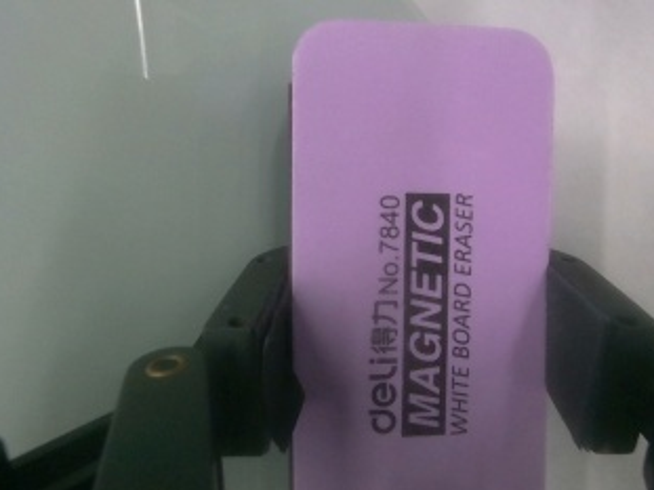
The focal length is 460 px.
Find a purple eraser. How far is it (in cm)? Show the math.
Pixel: (421, 97)
Edge pixels: (293, 262), (545, 262)
Apparent size = 545 - 293 = 252 px
Actual size ~ 4.6 cm
Distance from the camera = focal length * actual size / apparent size = 460 * 4.6 / 252 = 8.4 cm
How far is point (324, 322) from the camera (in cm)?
8.5
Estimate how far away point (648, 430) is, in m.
0.068
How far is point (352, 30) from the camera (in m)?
0.080
